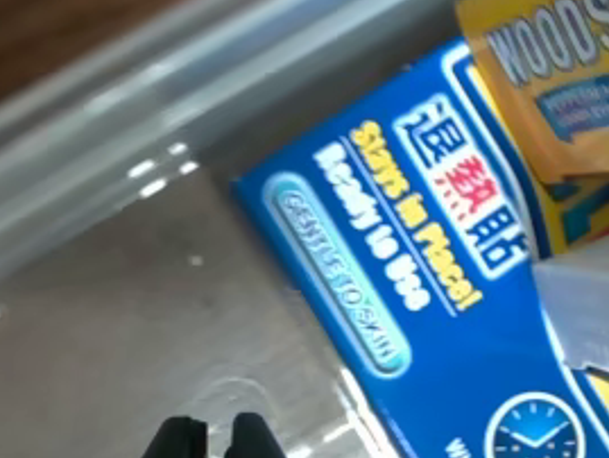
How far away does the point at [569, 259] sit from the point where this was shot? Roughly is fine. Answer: Close to 15 centimeters.
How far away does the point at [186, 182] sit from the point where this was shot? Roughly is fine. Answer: Close to 17 centimeters.
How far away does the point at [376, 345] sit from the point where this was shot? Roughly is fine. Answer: Close to 15 centimeters.
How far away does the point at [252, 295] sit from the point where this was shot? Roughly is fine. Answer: Close to 18 centimeters.
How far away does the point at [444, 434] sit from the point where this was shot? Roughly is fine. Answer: Close to 15 centimeters.
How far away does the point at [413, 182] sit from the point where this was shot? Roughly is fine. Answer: Close to 15 centimeters.
